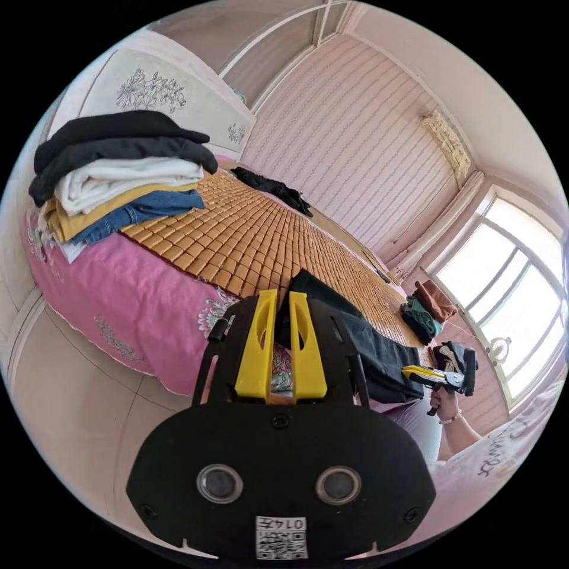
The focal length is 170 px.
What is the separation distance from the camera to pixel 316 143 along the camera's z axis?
183.7 centimetres

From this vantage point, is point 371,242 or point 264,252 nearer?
point 264,252

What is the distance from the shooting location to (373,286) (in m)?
1.07

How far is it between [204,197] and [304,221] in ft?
2.58

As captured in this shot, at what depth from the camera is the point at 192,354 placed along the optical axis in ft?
0.81

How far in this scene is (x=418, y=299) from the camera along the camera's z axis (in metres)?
1.01

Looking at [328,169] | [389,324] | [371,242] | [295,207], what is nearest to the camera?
[389,324]

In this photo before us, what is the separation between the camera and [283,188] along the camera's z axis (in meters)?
1.37

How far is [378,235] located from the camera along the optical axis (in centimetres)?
264.9

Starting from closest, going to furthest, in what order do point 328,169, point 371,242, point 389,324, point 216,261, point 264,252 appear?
point 216,261 → point 264,252 → point 389,324 → point 328,169 → point 371,242

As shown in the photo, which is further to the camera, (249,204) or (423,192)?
(423,192)

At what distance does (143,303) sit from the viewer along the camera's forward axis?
220mm

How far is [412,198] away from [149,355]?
11.510 ft

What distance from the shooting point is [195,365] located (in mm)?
252

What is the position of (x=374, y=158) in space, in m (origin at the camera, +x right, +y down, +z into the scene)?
(1.320, -2.008, 1.857)

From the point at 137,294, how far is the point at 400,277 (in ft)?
9.00

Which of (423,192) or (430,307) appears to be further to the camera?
(423,192)

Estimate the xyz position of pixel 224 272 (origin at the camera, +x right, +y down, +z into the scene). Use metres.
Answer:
(-0.139, -0.039, 0.352)

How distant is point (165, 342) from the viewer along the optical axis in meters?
0.23

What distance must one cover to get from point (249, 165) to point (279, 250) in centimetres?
236.7

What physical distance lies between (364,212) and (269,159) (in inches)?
68.02

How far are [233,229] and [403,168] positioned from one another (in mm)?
3013

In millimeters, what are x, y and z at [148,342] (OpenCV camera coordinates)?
(-237, 88, 217)
